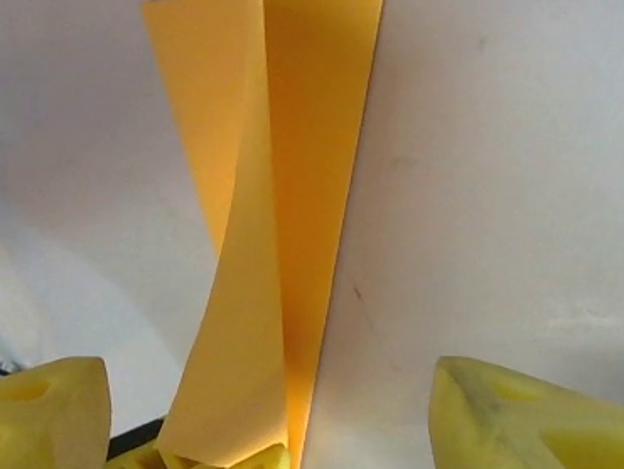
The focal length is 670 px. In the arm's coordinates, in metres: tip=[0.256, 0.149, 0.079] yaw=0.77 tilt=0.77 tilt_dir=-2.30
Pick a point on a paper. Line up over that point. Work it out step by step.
Paper: at (267, 61)
Spot straight below the gripper: (503, 199)
Offset right in the picture ≈ -0.058 m
Offset up in the picture ≈ 0.018 m
Picture right, in the arm's axes = (cos(yaw), sin(yaw)) = (cos(0.77), sin(0.77)) = (0.718, 0.696)
Picture up, in the arm's axes = (-sin(yaw), cos(yaw)) = (-0.696, 0.718)
Move = offset right × picture right + offset up × picture up = -0.058 × (0.718, 0.696) + 0.018 × (-0.696, 0.718) = (-0.054, -0.027) m
Goal = tip + move = (0.256, 0.149) + (-0.054, -0.027) = (0.202, 0.122) m
Distance to move = √((-0.054)² + (-0.027)²) = 0.060 m
Lined up already (within 0.02 m)? 0.060 ≥ 0.02, so no
